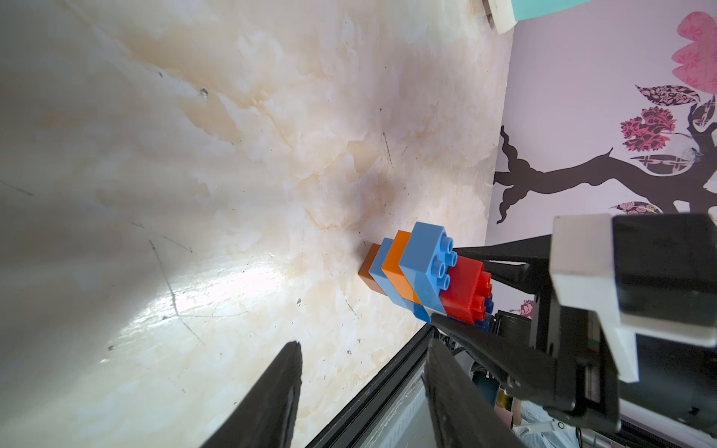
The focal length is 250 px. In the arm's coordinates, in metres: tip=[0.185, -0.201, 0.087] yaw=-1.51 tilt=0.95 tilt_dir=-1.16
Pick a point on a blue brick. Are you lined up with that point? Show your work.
Blue brick: pixel (429, 257)
Spot straight below the gripper: (255, 297)
Error right in the image ≈ 0.066 m
Error up in the image ≈ 0.018 m
Image right, in the arm's axes = (cos(yaw), sin(yaw)) = (cos(-1.51), sin(-1.51)) = (0.061, -0.998)
Image up, in the arm's axes = (-sin(yaw), cos(yaw)) = (0.998, 0.061)
Move = error right × image right + error up × image up = 0.066 × (0.061, -0.998) + 0.018 × (0.998, 0.061) = (0.022, -0.065) m
Goal = tip + move = (0.185, -0.201) + (0.022, -0.065) = (0.207, -0.266) m
Length of the move = √(0.022² + (-0.065)²) = 0.069 m
Lined up (within 0.02 m)? 0.069 ≥ 0.02, so no
